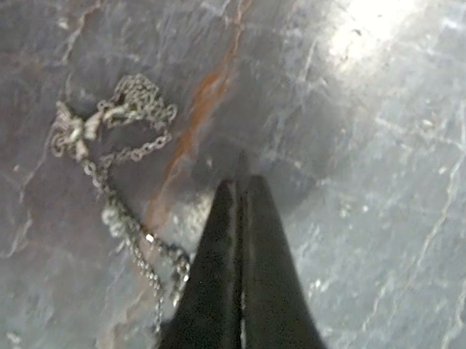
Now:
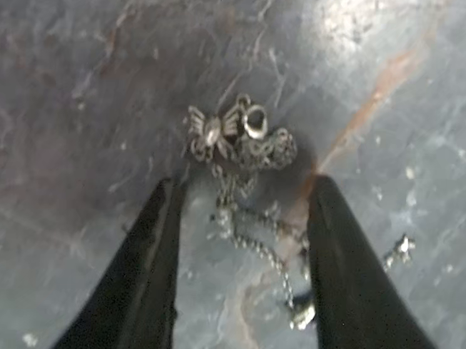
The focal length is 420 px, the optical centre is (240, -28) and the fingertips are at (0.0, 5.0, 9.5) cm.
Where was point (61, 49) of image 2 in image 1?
out of view
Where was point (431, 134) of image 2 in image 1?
[261, 150]
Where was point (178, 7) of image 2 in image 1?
out of view
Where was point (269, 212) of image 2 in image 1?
[121, 248]
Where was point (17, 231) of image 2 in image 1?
out of view
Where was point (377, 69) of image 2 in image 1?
[190, 94]
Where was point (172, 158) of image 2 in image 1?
[12, 206]
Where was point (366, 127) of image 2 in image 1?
[194, 152]
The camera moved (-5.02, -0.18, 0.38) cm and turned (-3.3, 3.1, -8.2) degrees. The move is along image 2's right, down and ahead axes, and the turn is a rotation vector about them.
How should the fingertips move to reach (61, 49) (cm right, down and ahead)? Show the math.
Match in image 1: out of view, so can't triangulate
Depth: about 8.7 cm
Right of the camera = (x - centre x) * depth / focal length = (61 - 240) * 8.7 / 420 = -3.7 cm
Down from the camera = (y - centre y) * depth / focal length = (49 - (-28)) * 8.7 / 420 = 1.6 cm
From the fingertips = (right, down, depth) - fingertips = (-3.7, 1.6, 8.7) - (0.0, 5.0, 9.5) = (-3.7, -3.4, -0.8) cm
Between the fingers? no
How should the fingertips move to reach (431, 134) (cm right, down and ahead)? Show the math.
Match in image 1: (261, 150)
Lens distortion: small
Corrected for the turn = (261, 150) rotated by (3.3, -3.1, 8.2) degrees = (215, 122)
Shift in x = 215 - 431 = -216 px
Pixels from centre = 215 - 240 = -25 px
Depth = (focal length * move right - pixels from centre * move ahead) / shift = (420 * (-5.02) - (-25) * 0.38) / (-216) = (-2108.4 - (-9.5)) / (-216) = -2098.9 / (-216) = 9.7 cm
Right of the camera: about 4.4 cm
Down from the camera: about 3.5 cm
From the fingertips = (right, down, depth) - fingertips = (4.4, 3.5, 9.7) - (0.0, 5.0, 9.5) = (4.4, -1.5, 0.2) cm
Between the fingers? maybe
